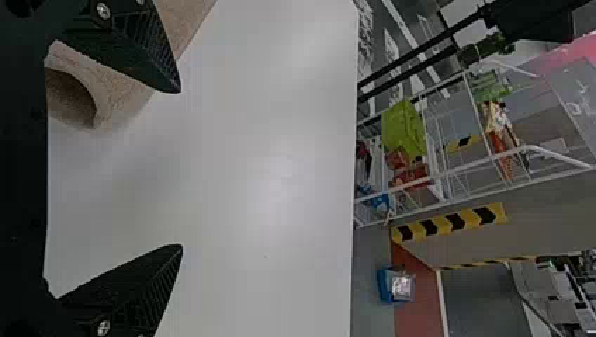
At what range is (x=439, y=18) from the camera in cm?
928.0

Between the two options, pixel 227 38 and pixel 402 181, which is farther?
pixel 402 181

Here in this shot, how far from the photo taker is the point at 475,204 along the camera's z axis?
206.5 cm

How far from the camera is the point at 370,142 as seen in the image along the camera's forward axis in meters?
2.405

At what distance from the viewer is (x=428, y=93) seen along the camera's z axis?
7.354 ft

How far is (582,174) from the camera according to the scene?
1.754 meters

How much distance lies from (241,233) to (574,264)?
275.52 inches

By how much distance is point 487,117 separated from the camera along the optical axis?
1500 mm

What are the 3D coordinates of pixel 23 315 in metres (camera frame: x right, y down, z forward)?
(-0.074, 0.039, 0.080)

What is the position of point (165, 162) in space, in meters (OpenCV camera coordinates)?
(-0.144, -0.005, 0.319)

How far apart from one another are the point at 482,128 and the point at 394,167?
512mm

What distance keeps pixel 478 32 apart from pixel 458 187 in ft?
33.377

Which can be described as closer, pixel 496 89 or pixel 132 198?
pixel 132 198

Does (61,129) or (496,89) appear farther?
(496,89)

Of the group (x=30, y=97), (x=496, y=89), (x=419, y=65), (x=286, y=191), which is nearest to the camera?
(x=30, y=97)

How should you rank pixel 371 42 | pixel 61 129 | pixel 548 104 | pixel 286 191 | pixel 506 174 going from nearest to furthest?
1. pixel 61 129
2. pixel 286 191
3. pixel 506 174
4. pixel 548 104
5. pixel 371 42

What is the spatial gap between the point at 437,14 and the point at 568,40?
8.753 meters

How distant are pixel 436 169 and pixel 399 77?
35.25 inches

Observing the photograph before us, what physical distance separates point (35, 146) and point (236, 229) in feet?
0.922

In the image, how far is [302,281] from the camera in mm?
409

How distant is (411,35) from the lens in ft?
18.561

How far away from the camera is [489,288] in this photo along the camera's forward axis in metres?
3.961

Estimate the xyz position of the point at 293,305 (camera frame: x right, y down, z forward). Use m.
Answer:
(-0.012, 0.174, 0.382)
